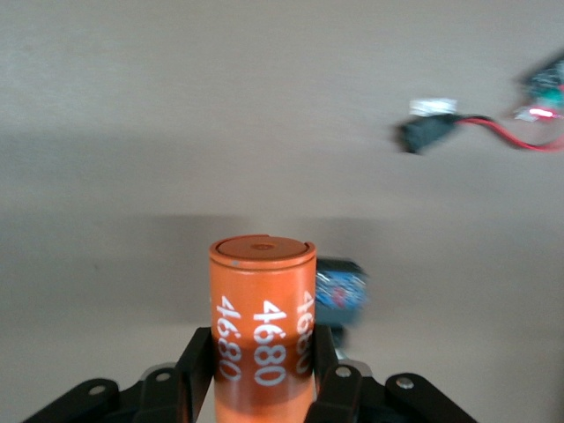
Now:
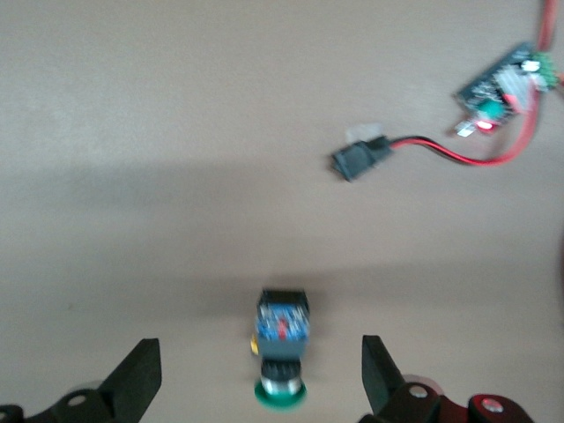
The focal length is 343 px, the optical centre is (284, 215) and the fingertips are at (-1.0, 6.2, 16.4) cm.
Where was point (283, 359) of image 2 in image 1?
[335, 327]
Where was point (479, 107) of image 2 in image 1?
[542, 94]
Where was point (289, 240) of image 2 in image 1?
[347, 208]
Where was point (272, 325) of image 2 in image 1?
[331, 292]
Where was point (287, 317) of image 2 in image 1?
[347, 285]
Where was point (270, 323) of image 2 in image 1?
[327, 290]
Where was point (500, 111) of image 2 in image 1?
[558, 100]
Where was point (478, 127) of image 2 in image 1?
[534, 114]
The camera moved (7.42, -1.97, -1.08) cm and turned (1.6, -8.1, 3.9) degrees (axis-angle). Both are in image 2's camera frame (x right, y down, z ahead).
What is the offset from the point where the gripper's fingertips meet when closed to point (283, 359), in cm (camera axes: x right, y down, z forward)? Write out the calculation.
Same point in image 1: (335, 327)
Lens distortion: small
Corrected for the turn = (335, 327) rotated by (-1.6, 8.1, -3.9) degrees = (395, 336)
Shift in x = 395 - 283 = 112 px
Pixels from centre = 395 - 284 = 111 px
Depth = (focal length × move right - pixels from centre × move ahead) / shift = (343 × 7.42 - 111 × (-1.08)) / 112 = (2545.06 - (-119.88)) / 112 = 2664.94 / 112 = 23.8 cm
Right of the camera = (x - centre x) × depth / focal length = (283 - 284) × 23.8 / 343 = -0.1 cm
Down from the camera = (y - centre y) × depth / focal length = (359 - 215) × 23.8 / 343 = 10.0 cm
Offset = (right, down, depth) - fingertips = (-0.1, 10.0, 23.8) - (-1.0, 6.2, 16.4) = (0.9, 3.8, 7.4) cm
Would the fingertips close on that exact spot? no
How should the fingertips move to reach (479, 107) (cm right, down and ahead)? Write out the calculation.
Same point in image 1: (542, 94)
Lens distortion: small
Corrected for the turn = (542, 94) rotated by (-1.6, 8.1, -3.9) degrees = (614, 69)
Shift in x = 614 - 479 = 135 px
Pixels from centre = 614 - 284 = 330 px
Depth = (focal length × move right - pixels from centre × move ahead) / shift = (343 × 7.42 - 330 × (-1.08)) / 135 = (2545.06 - (-356.4)) / 135 = 2901.46 / 135 = 21.5 cm
Right of the camera ≈ 12.3 cm
Down from the camera ≈ -6.9 cm
Offset = (right, down, depth) - fingertips = (12.3, -6.9, 21.5) - (-1.0, 6.2, 16.4) = (13.3, -13.1, 5.1) cm
Would the fingertips close on that exact spot? no
